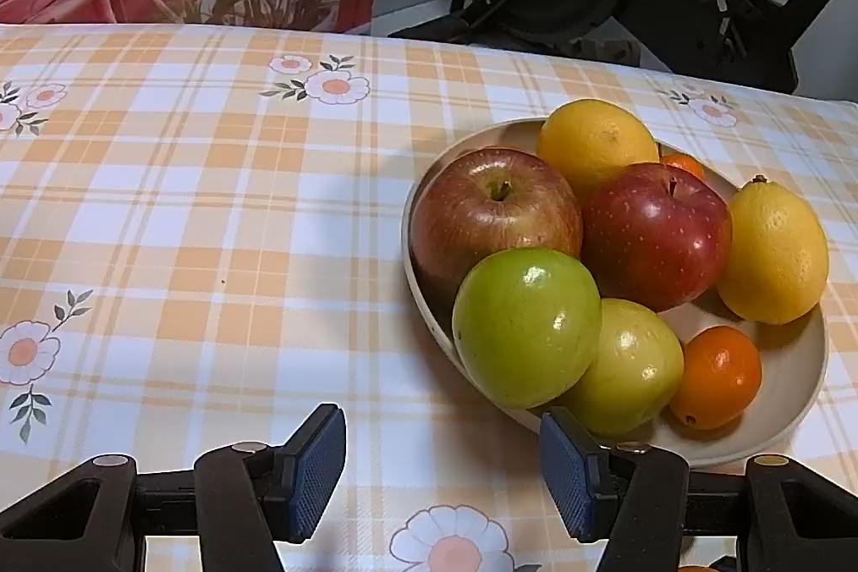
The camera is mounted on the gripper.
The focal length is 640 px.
Determine the physical width of the green apple seen at <525, 310>. Measure in inches. Digits only.
Answer: 1.7
The red apple seen at <496, 199> or the green apple seen at <525, 310>, farther from camera?
Answer: red apple
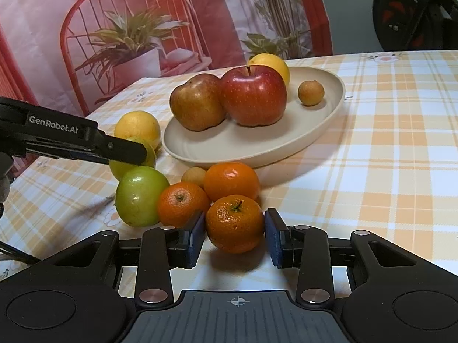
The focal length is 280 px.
The small brown round fruit seen at <312, 92> or the small tan fruit seen at <195, 175>, farther from camera?
Answer: small brown round fruit
